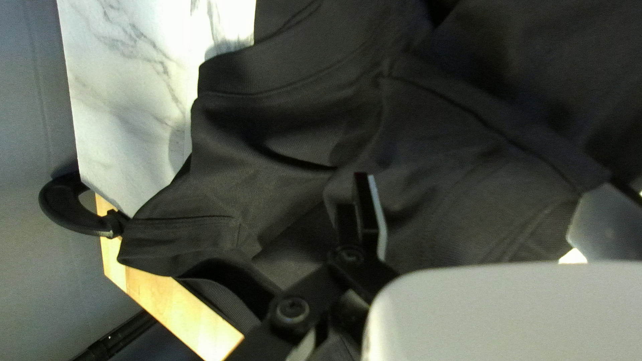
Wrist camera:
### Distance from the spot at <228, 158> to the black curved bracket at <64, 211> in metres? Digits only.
0.287

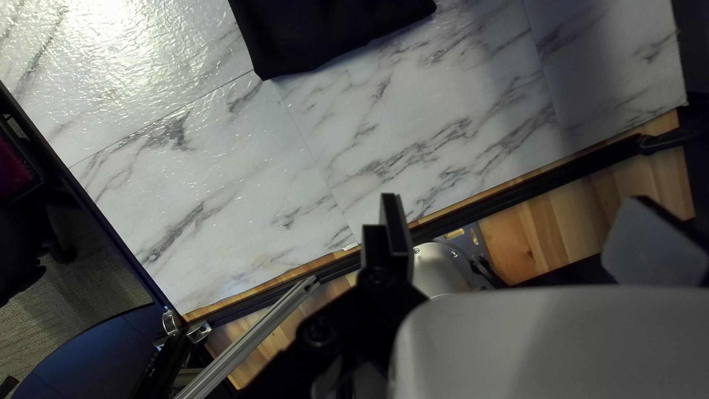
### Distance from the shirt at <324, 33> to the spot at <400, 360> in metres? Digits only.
0.433

